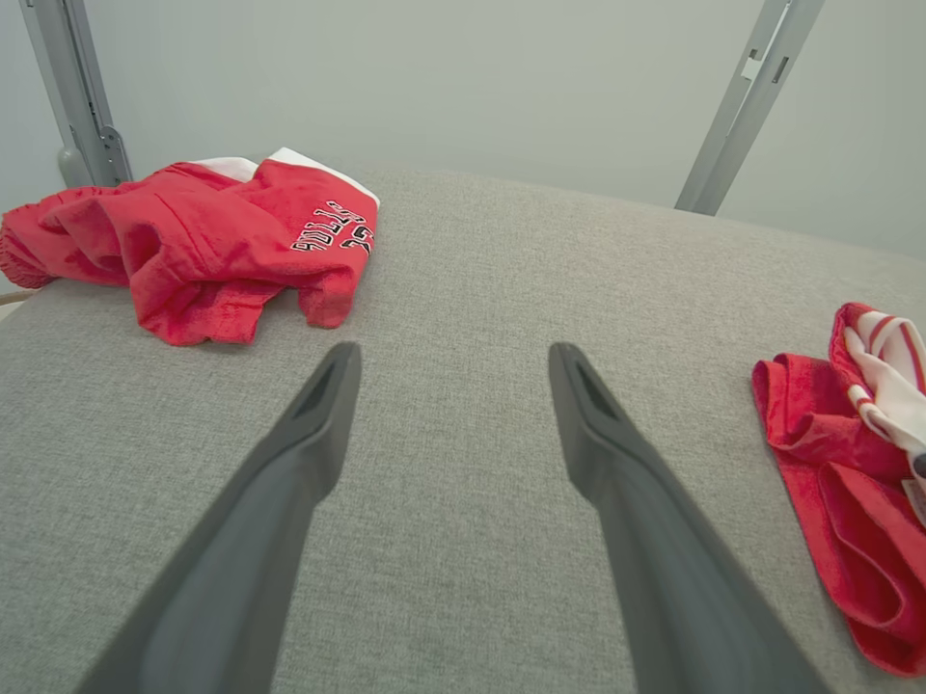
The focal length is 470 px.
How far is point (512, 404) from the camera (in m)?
0.239
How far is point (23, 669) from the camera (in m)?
0.150
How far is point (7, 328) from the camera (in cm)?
26.3
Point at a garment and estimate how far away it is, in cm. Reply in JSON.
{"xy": [210, 234], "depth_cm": 23.9}
